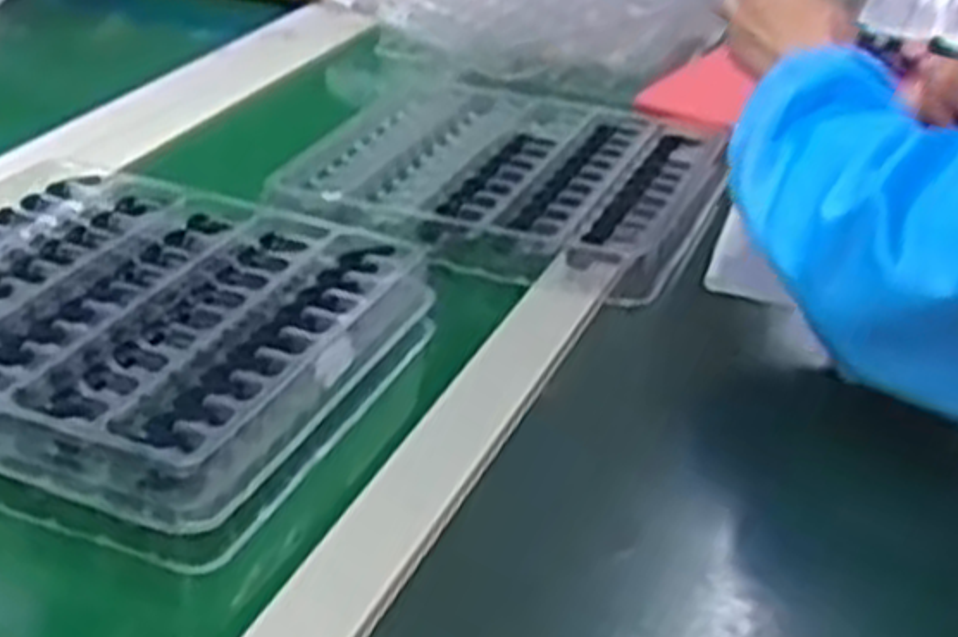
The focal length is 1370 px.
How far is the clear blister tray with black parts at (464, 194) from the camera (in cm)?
95.7
